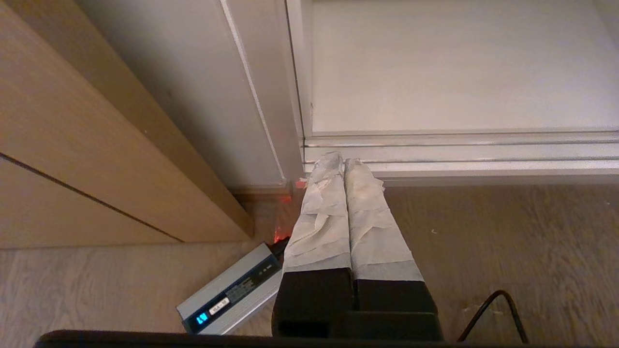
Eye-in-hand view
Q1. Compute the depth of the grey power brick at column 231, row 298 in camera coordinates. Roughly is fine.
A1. 564 mm

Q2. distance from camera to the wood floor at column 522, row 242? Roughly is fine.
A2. 661 mm

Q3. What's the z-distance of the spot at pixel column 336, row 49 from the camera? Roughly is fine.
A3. 774 mm

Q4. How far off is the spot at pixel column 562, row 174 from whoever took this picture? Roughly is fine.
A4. 729 mm

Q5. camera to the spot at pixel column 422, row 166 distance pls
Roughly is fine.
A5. 687 mm

